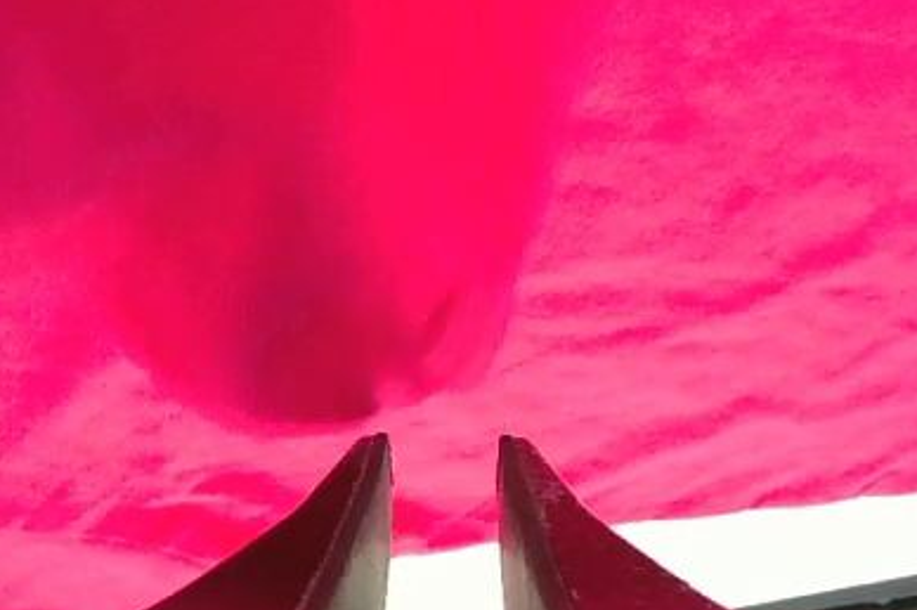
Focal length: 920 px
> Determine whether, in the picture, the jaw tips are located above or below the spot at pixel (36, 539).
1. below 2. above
2. above
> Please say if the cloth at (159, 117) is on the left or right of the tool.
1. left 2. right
1. left
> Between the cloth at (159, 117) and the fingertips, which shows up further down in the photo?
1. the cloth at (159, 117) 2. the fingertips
2. the fingertips
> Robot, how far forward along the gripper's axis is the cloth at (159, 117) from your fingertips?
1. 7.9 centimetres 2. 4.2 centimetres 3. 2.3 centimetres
2. 4.2 centimetres
